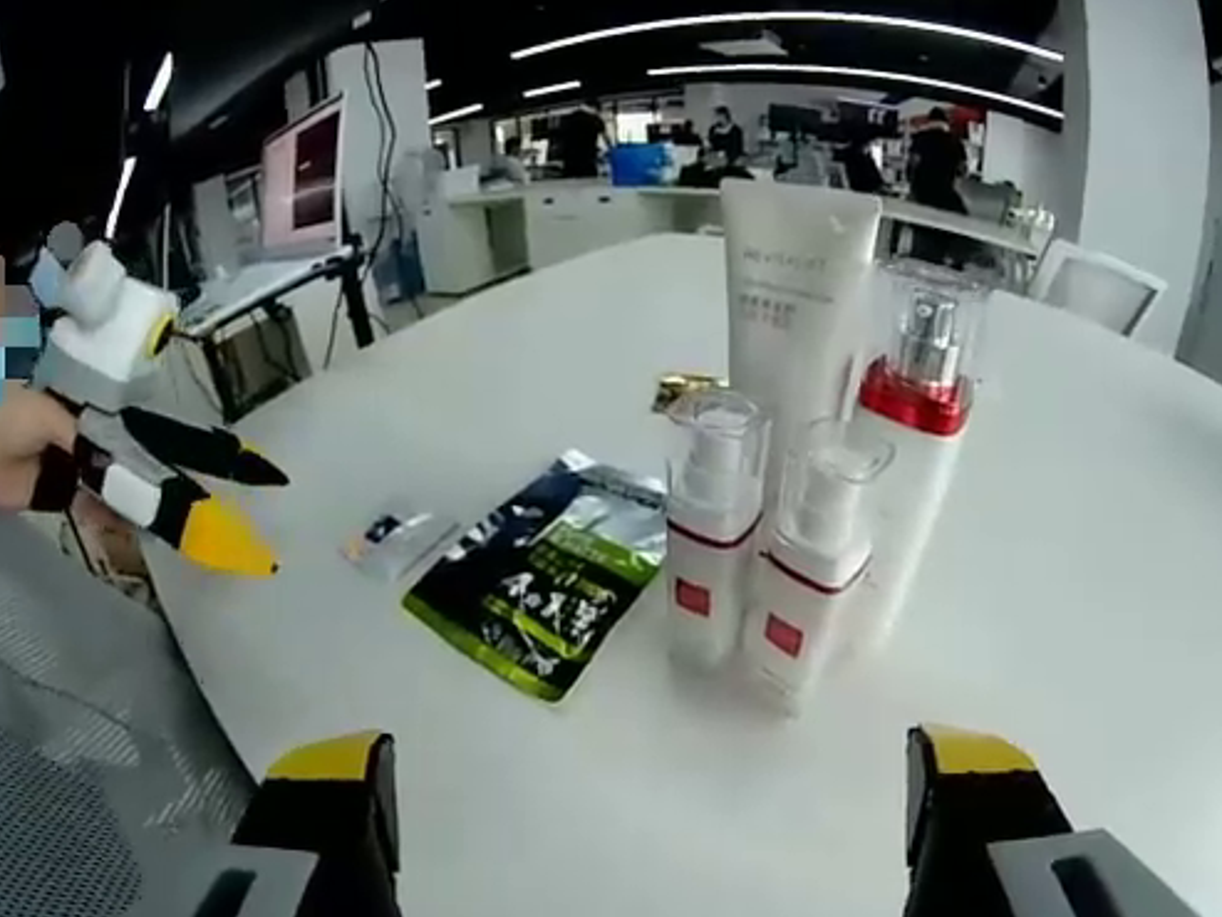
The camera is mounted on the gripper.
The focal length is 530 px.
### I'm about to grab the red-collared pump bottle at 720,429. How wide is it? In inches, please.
Something like 1.1 in.

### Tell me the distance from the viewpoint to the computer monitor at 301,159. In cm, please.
54.5 cm from the camera.

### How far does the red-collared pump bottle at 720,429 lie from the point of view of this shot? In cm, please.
15.4 cm.

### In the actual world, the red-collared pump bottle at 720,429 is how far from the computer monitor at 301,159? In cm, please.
roughly 85.7 cm

